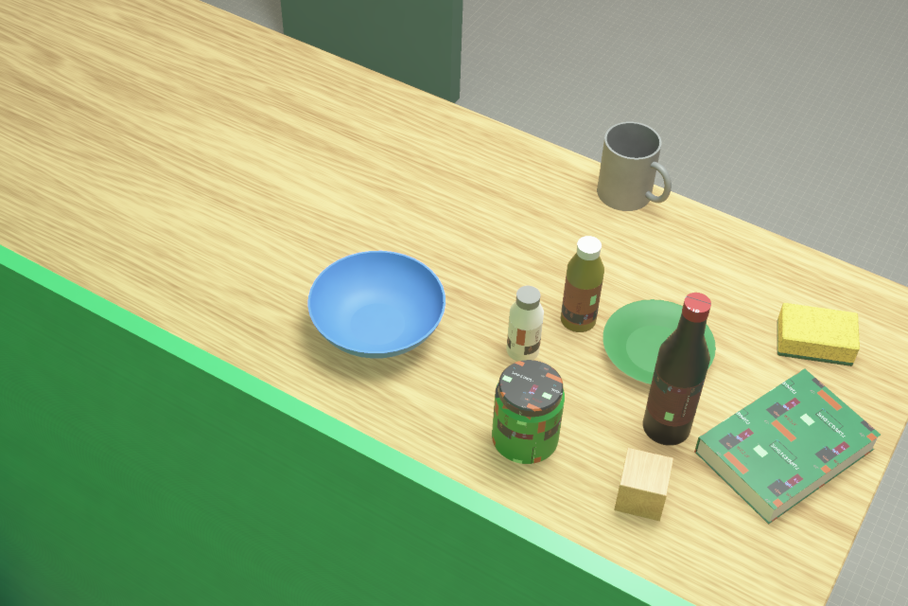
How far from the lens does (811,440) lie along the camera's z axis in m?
1.524

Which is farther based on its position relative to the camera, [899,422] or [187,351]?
[899,422]

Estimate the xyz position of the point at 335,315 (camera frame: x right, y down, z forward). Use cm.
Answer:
(-15.7, 1.7, 166.7)

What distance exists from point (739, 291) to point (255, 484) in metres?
0.747

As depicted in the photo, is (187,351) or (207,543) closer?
(187,351)

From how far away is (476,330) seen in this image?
1669mm

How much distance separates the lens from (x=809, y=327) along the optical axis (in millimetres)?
1638

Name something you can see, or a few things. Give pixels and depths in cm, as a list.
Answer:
- sponge (817,334): 163.0 cm
- book (786,444): 152.0 cm

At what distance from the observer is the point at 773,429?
1534mm

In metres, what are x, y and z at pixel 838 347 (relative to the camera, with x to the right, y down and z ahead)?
(0.493, 0.056, 1.620)

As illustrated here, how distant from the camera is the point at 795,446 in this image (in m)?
1.518

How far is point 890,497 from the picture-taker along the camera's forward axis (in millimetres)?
2608

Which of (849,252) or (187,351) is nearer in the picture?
(187,351)

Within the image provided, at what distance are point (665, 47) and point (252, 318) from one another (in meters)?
2.249

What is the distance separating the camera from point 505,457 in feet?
5.012

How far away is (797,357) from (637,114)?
6.082ft

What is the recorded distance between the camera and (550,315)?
5.544 ft

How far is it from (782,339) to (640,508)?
0.323m
